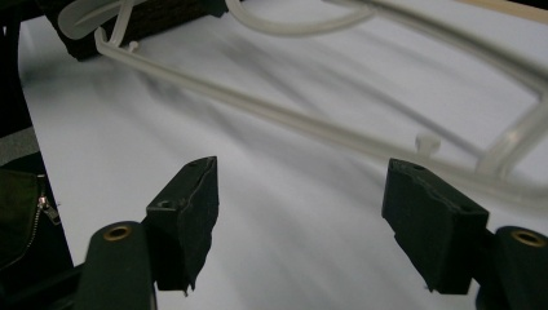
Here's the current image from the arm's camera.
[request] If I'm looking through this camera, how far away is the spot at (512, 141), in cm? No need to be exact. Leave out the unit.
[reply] 20
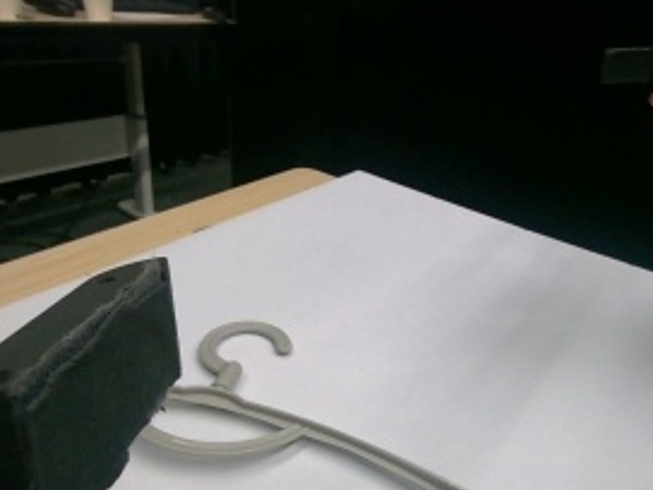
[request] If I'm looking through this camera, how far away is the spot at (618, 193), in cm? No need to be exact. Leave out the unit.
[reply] 88
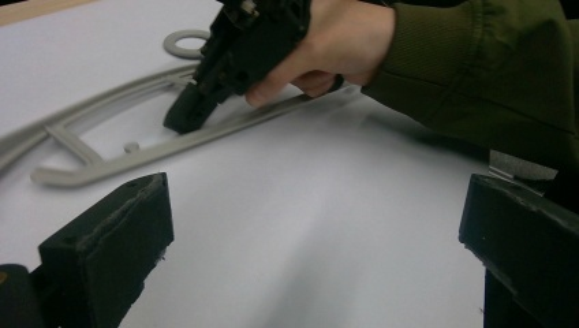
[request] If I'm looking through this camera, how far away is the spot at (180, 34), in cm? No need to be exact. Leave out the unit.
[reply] 36
